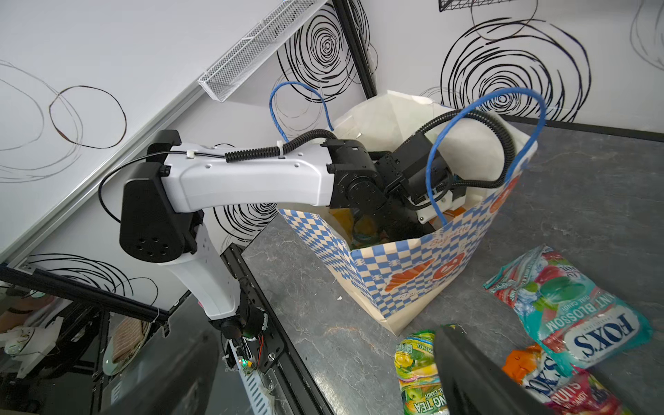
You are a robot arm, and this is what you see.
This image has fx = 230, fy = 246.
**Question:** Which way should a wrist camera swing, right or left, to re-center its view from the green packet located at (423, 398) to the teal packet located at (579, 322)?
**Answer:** Right

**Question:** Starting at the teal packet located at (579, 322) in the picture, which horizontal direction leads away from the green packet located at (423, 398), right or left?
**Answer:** Right

